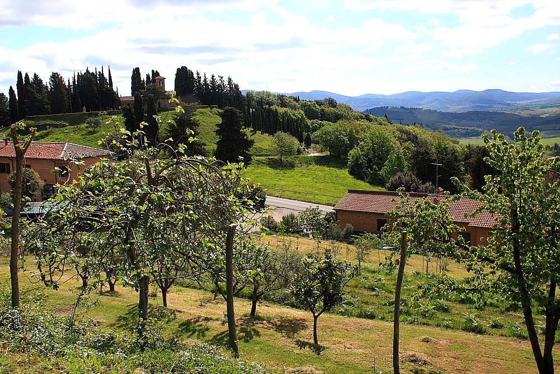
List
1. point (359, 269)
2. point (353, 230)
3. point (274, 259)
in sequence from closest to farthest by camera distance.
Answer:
1. point (274, 259)
2. point (359, 269)
3. point (353, 230)

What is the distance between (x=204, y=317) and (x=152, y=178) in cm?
715

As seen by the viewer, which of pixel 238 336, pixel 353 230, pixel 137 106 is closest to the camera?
pixel 238 336

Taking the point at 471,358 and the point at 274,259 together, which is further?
the point at 274,259

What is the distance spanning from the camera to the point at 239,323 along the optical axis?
13.1 m

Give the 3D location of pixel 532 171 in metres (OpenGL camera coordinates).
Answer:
(5.69, 0.35, -9.26)

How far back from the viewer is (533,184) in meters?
9.25

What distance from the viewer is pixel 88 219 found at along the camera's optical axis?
7.43 meters

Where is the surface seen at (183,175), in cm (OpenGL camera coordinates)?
(-193, 23, -819)

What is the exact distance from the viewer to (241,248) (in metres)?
10.4

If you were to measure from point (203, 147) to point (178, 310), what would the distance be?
125ft

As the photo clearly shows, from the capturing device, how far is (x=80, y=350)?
6750 millimetres

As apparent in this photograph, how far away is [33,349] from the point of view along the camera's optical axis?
21.7 ft

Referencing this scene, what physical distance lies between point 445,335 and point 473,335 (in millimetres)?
1028

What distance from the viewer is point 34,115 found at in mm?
79188

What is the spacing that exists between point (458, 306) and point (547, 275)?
8.64 meters

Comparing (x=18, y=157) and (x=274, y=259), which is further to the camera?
(x=274, y=259)

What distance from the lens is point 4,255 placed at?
17594 mm

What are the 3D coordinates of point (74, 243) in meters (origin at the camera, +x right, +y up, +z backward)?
(-3.70, -1.01, -7.38)

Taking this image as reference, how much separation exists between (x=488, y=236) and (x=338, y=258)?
14492 mm

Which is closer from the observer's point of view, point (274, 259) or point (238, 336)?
point (238, 336)

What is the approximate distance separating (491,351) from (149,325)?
377 inches

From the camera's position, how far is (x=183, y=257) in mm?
7902
